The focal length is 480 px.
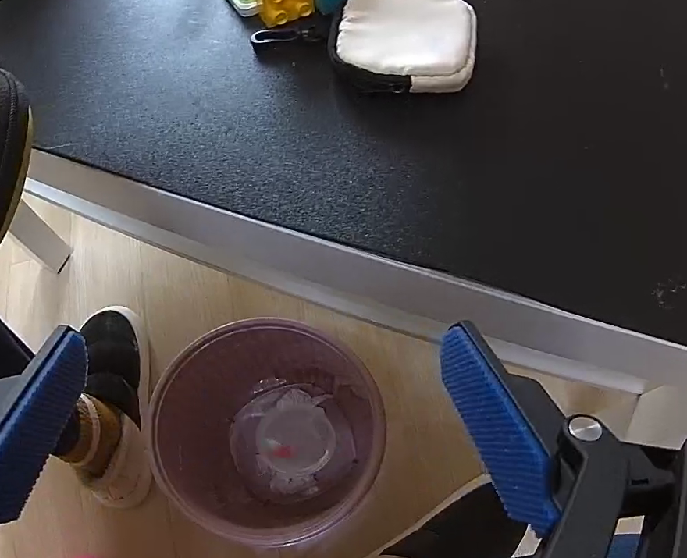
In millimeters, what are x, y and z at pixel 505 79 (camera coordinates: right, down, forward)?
(90, -101, 229)

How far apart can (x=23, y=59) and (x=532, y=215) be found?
0.341m

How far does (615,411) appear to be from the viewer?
42.4 centimetres

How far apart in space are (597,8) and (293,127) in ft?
0.757

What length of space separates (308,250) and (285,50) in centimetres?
12.2

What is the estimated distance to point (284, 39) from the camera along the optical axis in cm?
24.3

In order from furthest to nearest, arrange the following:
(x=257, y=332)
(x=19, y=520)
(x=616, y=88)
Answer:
(x=19, y=520) → (x=257, y=332) → (x=616, y=88)

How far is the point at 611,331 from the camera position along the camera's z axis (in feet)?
0.581

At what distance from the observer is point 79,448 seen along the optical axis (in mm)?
446

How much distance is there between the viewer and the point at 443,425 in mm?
595

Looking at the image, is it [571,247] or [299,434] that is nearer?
[571,247]

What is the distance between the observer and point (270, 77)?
9.25 inches

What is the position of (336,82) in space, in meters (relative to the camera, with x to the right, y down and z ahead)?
(-0.001, -0.100, 0.232)

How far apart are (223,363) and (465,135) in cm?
35.9

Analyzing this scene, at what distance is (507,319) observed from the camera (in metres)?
0.196

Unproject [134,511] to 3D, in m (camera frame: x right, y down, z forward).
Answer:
(-0.259, 0.323, 0.546)

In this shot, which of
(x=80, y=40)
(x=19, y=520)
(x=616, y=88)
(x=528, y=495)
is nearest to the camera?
(x=528, y=495)

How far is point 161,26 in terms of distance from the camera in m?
0.261

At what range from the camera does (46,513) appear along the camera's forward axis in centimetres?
53.2

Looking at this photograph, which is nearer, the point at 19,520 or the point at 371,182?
the point at 371,182

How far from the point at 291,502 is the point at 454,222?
464mm

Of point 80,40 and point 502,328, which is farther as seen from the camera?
point 80,40

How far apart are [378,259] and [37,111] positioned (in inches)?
8.78
